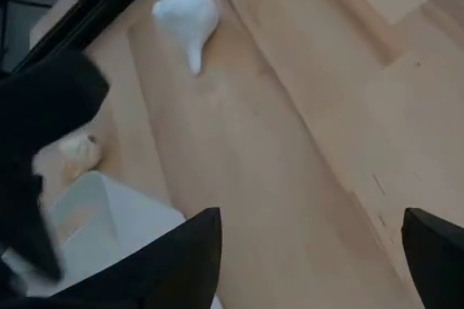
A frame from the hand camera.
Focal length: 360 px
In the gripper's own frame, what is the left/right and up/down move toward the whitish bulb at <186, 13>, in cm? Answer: 10.1 left, 6.6 up
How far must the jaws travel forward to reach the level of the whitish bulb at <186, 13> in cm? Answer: 26.5
